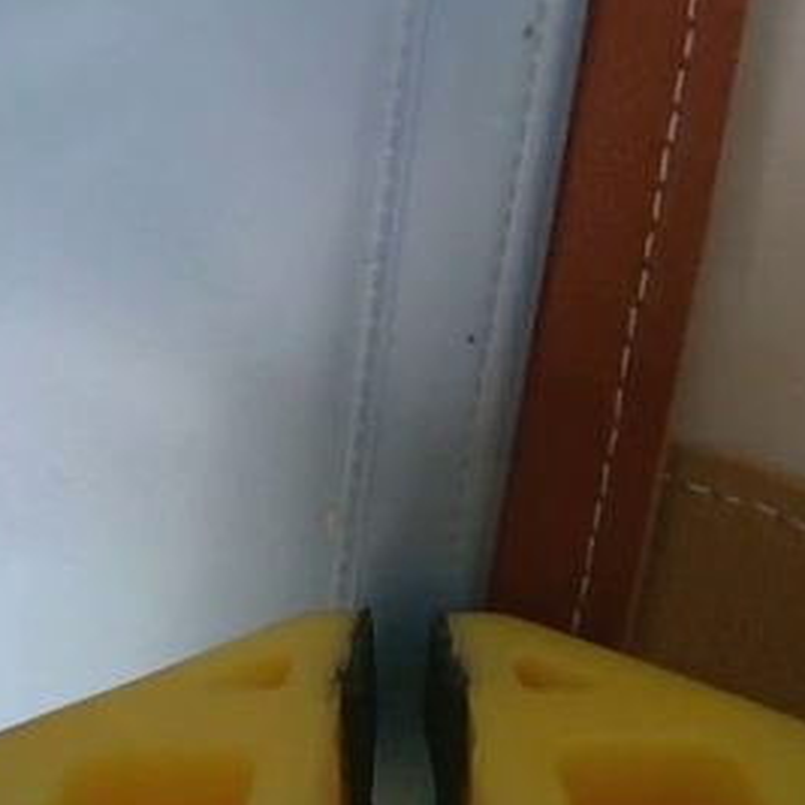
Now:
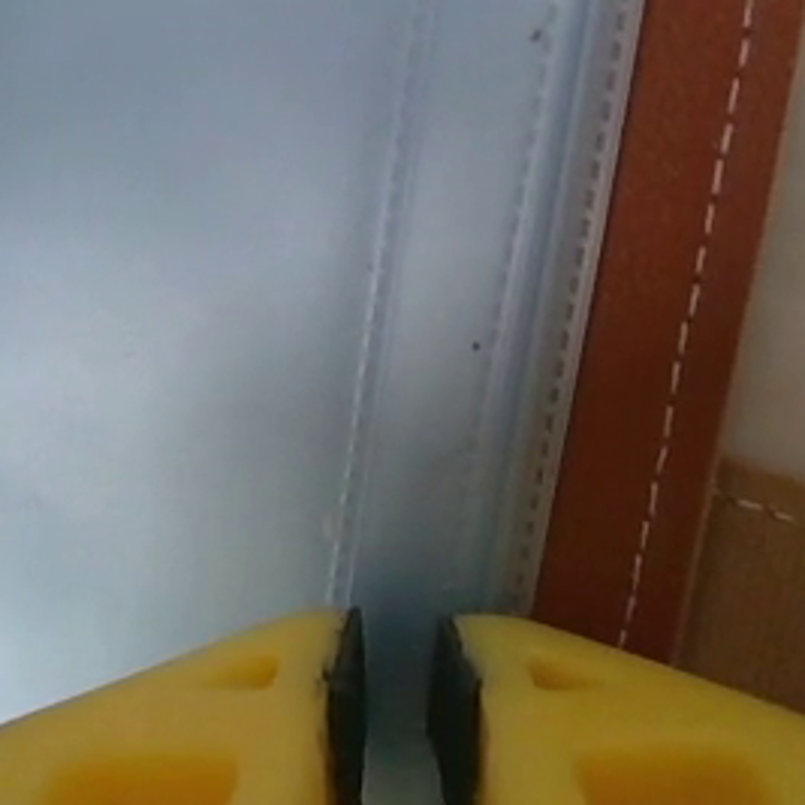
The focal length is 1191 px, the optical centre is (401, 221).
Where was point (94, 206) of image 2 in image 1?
[74, 184]
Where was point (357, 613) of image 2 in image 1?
moved
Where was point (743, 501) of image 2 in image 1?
[691, 485]
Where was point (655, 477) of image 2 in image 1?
[621, 456]
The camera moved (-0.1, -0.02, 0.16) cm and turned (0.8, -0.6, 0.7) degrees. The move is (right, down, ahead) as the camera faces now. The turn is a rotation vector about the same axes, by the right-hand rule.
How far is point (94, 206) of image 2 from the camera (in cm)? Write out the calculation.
Same point in image 1: (74, 184)
Lens distortion: small
Without the rotation = (74, 184) rotated by (-0.8, 0.6, -0.7) degrees = (87, 205)
Parallax in x = 87 - 94 = -7 px, too small to triangulate
Estimated depth ~ 9.3 cm
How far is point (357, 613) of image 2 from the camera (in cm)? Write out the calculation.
Same point in image 1: it moved, so can't triangulate
Estimated depth ~ 9.2 cm
